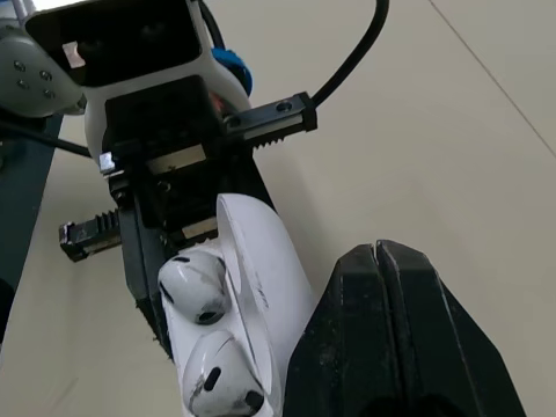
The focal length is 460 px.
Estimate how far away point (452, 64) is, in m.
0.417
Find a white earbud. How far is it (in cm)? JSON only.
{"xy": [192, 277], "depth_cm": 10.3}
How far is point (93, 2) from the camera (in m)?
0.103
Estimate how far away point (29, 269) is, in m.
0.307
